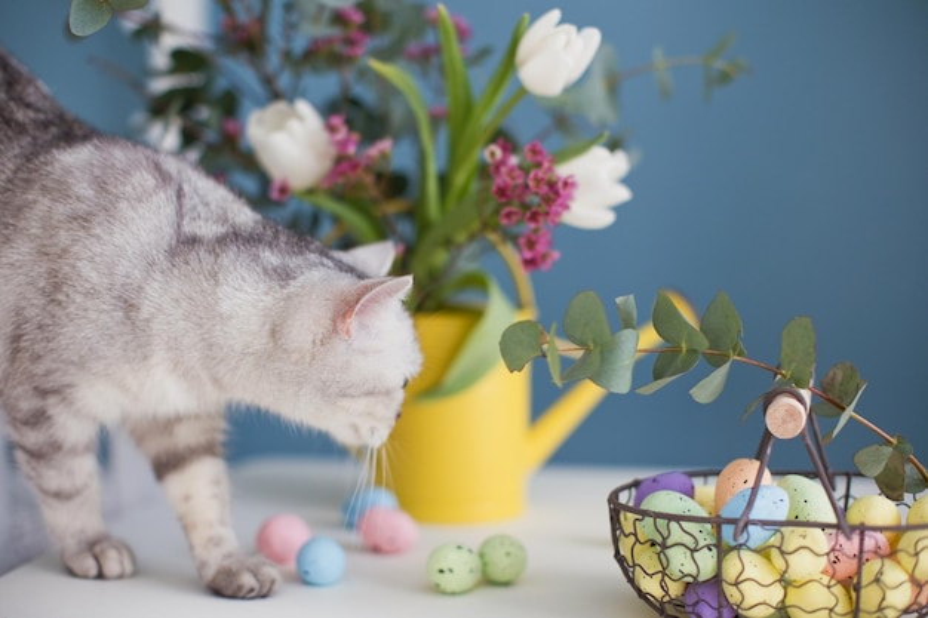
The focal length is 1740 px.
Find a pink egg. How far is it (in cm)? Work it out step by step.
Pixel: (851, 552)
Opposite edges: (824, 566), (885, 537)
Size in the image = sqrt((885 - 824)^2 + (566 - 537)^2) = 68 px
True size: about 3.3 cm
Depth = focal length * true size / size in the image = 1740 * 3.3 / 68 = 84.4 cm
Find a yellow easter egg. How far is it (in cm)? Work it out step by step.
Pixel: (798, 552)
Opposite edges: (762, 550), (827, 552)
Size in the image = sqrt((827 - 762)^2 + (552 - 550)^2) = 65 px
True size: about 3.2 cm
Depth = focal length * true size / size in the image = 1740 * 3.2 / 65 = 85.7 cm
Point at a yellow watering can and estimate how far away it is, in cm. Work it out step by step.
Pixel: (476, 430)
Opposite edges: (399, 495), (678, 297)
Size in the image = sqrt((678 - 399)^2 + (495 - 297)^2) = 342 px
True size: about 23.6 cm
Depth = focal length * true size / size in the image = 1740 * 23.6 / 342 = 120.1 cm
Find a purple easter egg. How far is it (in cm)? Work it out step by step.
Pixel: (664, 483)
Opposite edges: (635, 492), (691, 480)
Size in the image = sqrt((691 - 635)^2 + (492 - 480)^2) = 57 px
True size: about 3.1 cm
Depth = focal length * true size / size in the image = 1740 * 3.1 / 57 = 94.6 cm
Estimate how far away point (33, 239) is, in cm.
101.0
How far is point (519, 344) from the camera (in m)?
0.884
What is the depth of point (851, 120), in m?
1.439
